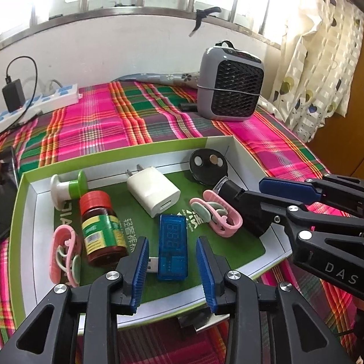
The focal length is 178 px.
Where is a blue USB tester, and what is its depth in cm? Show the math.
Position in the image: (173, 247)
Endpoints: (158, 247), (187, 247)
Apparent size = 187 − 158 = 29 px
Actual size ≈ 2.2 cm
Distance from the camera = focal length × actual size ÷ apparent size = 178 × 2.2 ÷ 29 = 13.5 cm
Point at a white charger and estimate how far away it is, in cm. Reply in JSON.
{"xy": [153, 191], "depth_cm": 15.2}
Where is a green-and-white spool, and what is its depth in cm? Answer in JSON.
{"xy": [69, 189], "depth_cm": 13.8}
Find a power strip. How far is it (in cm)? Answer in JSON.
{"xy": [30, 109], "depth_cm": 24.4}
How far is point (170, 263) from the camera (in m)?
0.12
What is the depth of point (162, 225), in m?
0.14
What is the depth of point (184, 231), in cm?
13.8
